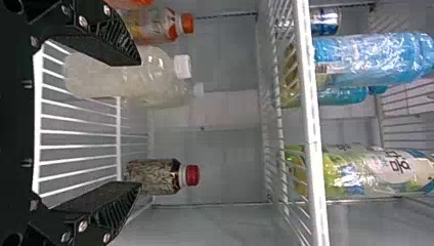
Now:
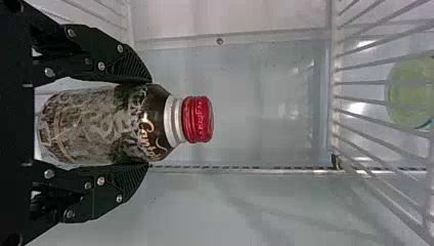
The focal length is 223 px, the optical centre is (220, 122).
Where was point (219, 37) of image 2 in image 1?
[202, 126]
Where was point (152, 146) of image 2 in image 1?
[172, 184]
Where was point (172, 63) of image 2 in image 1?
[175, 141]
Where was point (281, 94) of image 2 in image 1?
[238, 159]
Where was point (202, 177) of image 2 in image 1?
[192, 209]
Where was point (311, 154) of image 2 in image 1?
[255, 194]
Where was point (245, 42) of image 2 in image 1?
[217, 130]
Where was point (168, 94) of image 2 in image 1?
[180, 163]
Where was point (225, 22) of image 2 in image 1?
[206, 119]
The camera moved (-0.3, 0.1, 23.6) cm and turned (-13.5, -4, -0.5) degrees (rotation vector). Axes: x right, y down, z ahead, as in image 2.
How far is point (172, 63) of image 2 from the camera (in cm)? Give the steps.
Match in image 1: (175, 141)
Lens distortion: small
With the camera's turn undone = (175, 141) rotated by (13.5, 4, 0.5) degrees = (191, 88)
Shift in y = 88 - 63 = 25 px
Pixels from centre = 88 - 122 = -34 px
Depth = (focal length × move down - pixels from centre × move ahead) / shift = (223 × 0.1 - (-34) × 23.6) / 25 = (22.3 - (-802.4)) / 25 = 824.7 / 25 = 33.0 cm
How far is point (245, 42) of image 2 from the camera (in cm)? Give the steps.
Match in image 1: (217, 130)
Lens distortion: small
With the camera's turn undone = (217, 130) rotated by (13.5, 4, 0.5) degrees = (233, 77)
Shift in y = 77 - 42 = 35 px
Pixels from centre = 77 - 122 = -45 px
Depth = (focal length × move down - pixels from centre × move ahead) / shift = (223 × 0.1 - (-45) × 23.6) / 35 = (22.3 - (-1062)) / 35 = 1084.3 / 35 = 31.0 cm
